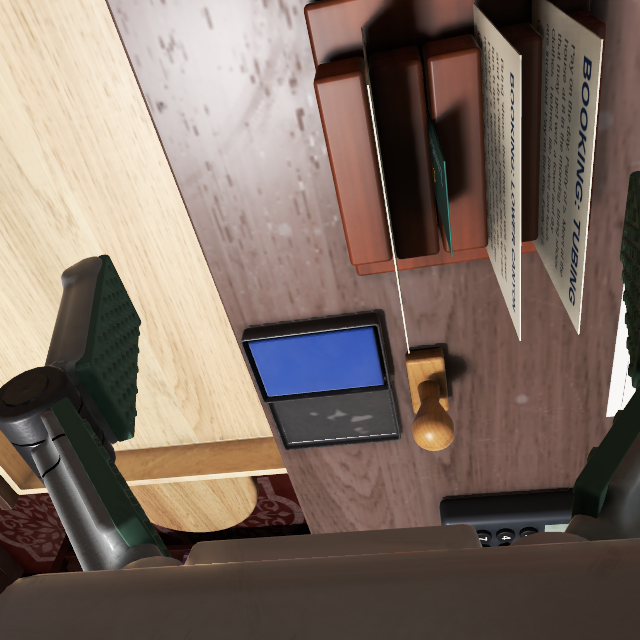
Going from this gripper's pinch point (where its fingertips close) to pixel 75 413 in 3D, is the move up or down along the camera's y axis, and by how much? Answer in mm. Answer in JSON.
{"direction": "down", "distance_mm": 35}

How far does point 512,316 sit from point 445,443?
14.0 cm

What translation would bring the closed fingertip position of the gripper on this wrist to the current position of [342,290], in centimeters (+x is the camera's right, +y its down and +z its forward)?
(0.7, -0.5, 28.5)

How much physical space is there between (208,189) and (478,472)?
0.370 metres

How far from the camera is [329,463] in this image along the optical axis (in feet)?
1.879

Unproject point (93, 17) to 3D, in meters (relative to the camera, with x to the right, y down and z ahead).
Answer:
(-0.166, -0.222, 0.430)

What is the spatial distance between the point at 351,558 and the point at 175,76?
348 mm

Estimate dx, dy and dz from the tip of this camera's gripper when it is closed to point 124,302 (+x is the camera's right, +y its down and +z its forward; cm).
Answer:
(-6.5, 1.2, 0.7)

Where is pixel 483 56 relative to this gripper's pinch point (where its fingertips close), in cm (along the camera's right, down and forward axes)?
(7.4, -11.9, 14.6)

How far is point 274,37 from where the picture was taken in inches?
13.18

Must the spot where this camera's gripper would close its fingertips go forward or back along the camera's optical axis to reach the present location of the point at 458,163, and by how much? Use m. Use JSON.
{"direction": "forward", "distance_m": 0.176}

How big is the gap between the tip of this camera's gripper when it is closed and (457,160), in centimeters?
20.1

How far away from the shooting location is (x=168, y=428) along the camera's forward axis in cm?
71.5

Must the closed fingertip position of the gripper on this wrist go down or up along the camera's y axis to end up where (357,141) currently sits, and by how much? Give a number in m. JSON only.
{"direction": "up", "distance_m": 0.083}

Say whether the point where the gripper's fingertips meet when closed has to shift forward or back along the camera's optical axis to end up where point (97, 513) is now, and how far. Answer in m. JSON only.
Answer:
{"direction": "back", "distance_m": 0.067}

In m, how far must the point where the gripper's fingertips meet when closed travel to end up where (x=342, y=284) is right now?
0.282

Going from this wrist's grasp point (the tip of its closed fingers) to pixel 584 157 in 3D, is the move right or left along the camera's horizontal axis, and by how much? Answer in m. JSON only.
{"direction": "right", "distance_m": 0.108}

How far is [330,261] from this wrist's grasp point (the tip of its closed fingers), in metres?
0.271

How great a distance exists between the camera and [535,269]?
16.56 inches

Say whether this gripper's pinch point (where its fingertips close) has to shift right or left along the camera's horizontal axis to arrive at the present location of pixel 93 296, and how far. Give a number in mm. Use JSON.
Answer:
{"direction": "left", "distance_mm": 66}
